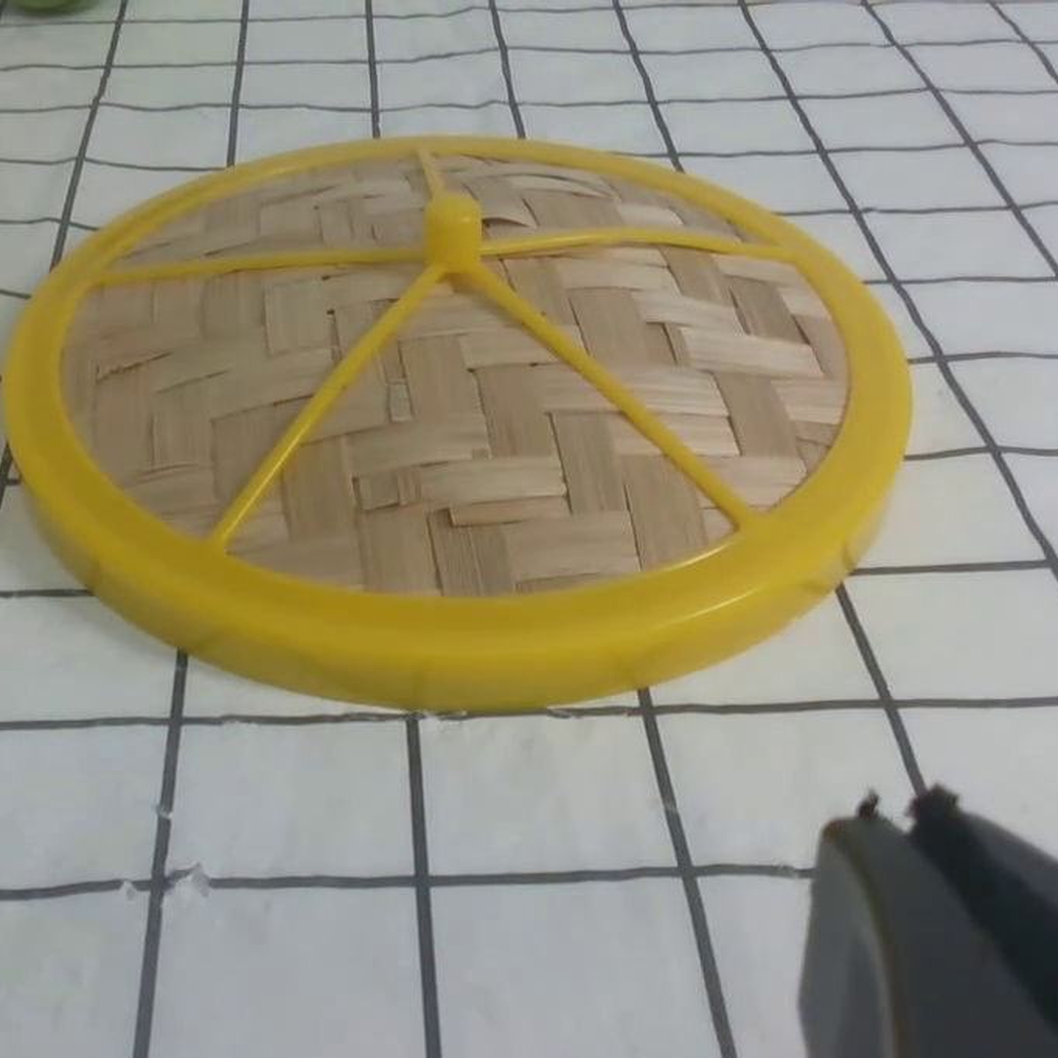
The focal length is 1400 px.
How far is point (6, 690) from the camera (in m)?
0.294
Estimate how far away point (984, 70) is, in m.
0.495
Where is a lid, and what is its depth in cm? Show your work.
Position in the image: (462, 404)
Edge pixels: (6, 424), (911, 424)
Size in pixels = 911 - 6 = 905 px
Actual size ≈ 20.9 cm
Distance from the camera = focal length · actual size / size in pixels = 1400 · 20.9 / 905 = 32.3 cm
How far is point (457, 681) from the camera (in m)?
0.278
